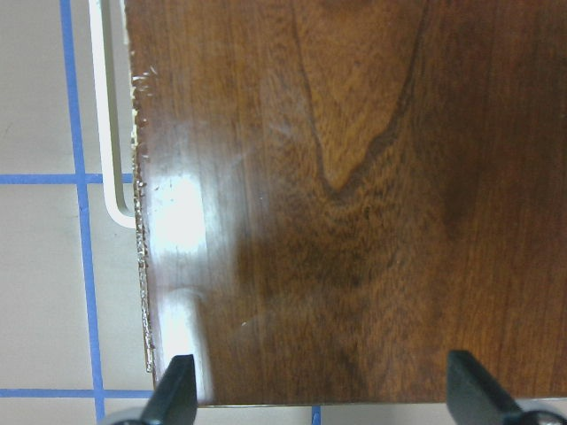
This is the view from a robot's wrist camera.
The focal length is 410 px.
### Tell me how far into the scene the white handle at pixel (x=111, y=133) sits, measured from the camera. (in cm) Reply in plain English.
Looks like 26.2 centimeters.

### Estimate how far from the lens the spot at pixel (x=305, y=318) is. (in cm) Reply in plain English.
21.8 centimeters from the camera.

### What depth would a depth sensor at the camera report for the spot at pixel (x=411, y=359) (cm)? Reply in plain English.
The depth is 22.1 centimeters.

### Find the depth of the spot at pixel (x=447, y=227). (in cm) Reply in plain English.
The camera is 20.9 centimeters from the spot at pixel (x=447, y=227).

